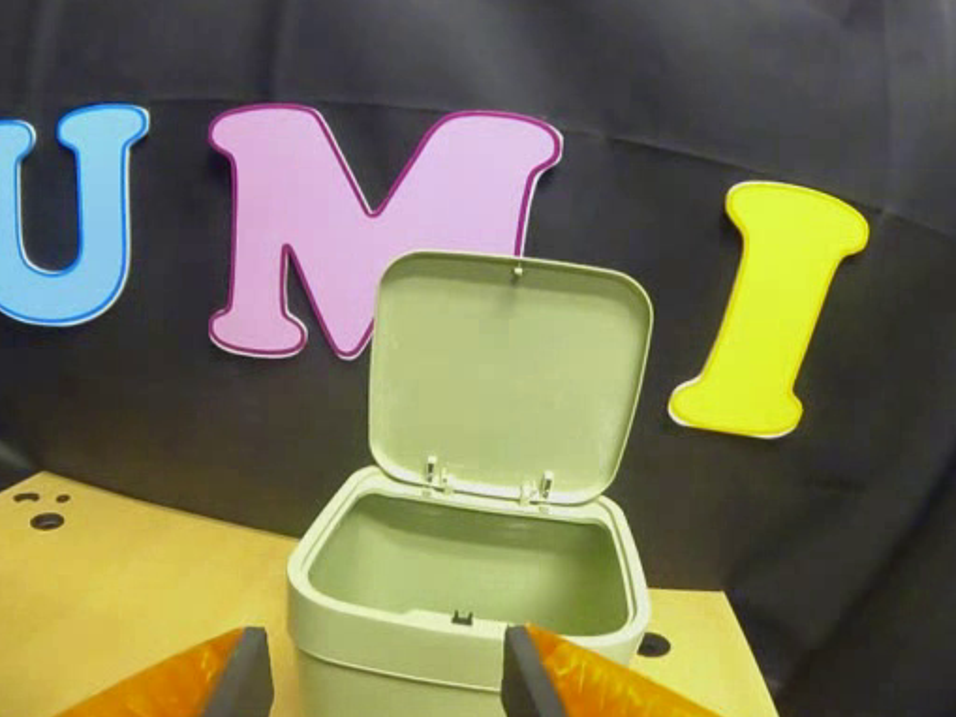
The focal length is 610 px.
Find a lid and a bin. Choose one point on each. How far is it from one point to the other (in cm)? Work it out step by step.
Lid: pixel (509, 333), depth ≈ 40.1 cm
Bin: pixel (468, 539), depth ≈ 47.5 cm
Offset across the image ≈ 18.3 cm
Depth offset = 47.5 - 40.1 = 7.4 cm
Total distance = sqrt(offset across the image^2 + depth offset^2) = sqrt(18.3^2 + 7.4^2) = 19.7 cm
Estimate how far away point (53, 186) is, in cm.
58.9
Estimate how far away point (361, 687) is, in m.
0.292
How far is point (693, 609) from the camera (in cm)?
69.0
